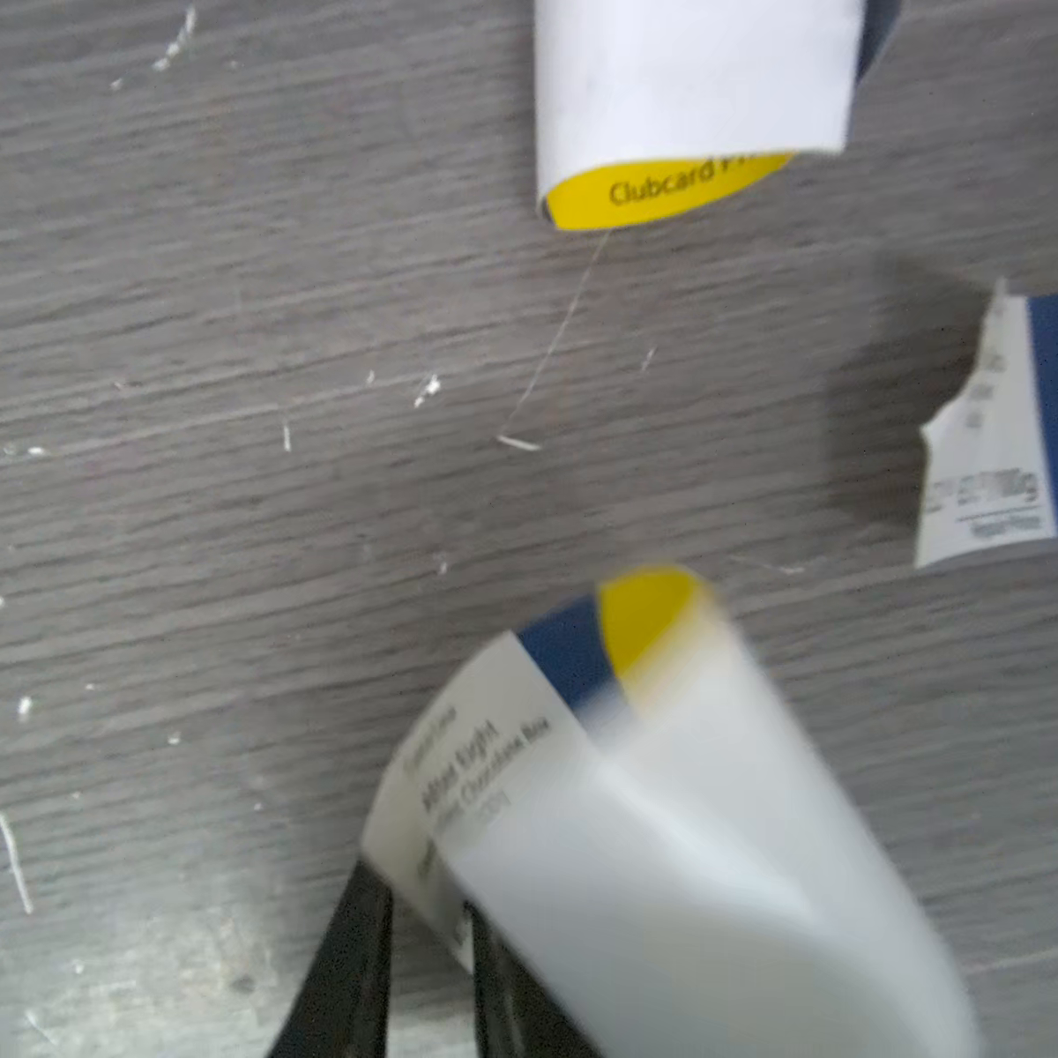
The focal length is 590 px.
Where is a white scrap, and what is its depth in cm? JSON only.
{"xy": [1, 817], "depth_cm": 9.9}
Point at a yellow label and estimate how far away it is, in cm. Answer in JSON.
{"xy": [618, 196], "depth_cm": 9.4}
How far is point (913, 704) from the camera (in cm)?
10.1
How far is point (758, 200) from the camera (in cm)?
10.1
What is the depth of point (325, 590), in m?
0.10
